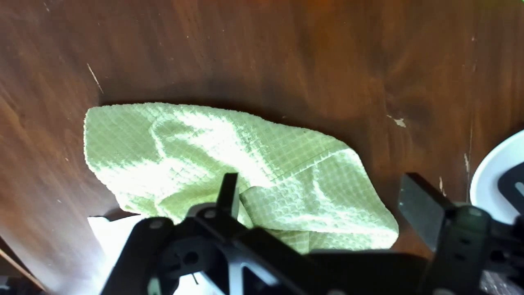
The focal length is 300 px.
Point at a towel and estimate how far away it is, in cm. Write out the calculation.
Location: (229, 151)
Edges: (83, 138), (387, 209)
Apparent size = √((387 - 83)² + (209 - 138)²) = 312 px
Real size ≈ 36.4 cm
Depth = focal length · real size / apparent size = 300 · 36.4 / 312 = 35.0 cm
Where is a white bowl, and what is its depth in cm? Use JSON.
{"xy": [485, 180], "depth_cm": 31.0}
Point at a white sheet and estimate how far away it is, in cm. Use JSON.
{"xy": [116, 235], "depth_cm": 48.2}
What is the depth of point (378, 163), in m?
0.339
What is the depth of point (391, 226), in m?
0.353
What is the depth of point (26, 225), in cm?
51.8
